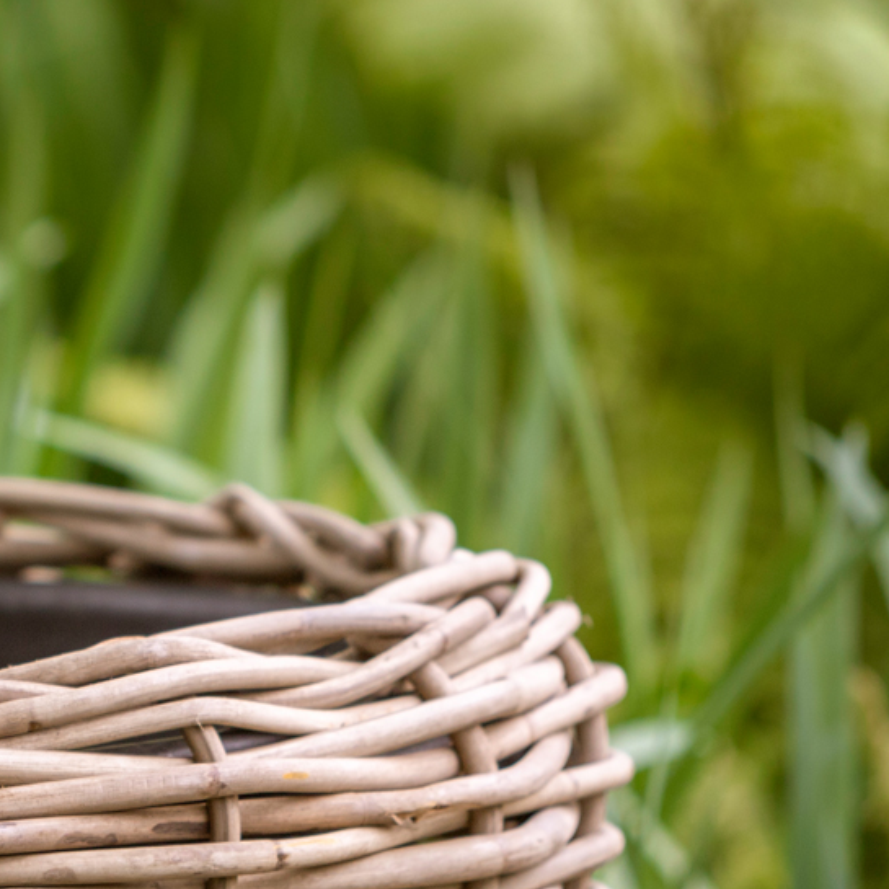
Not the length, the width: how wide is the green grass blade located at (586, 437) (mm)? Digits only. -> 13
camera to the green grass blade located at (586, 437) distance pls
Use mm. Digits only. -> 1020
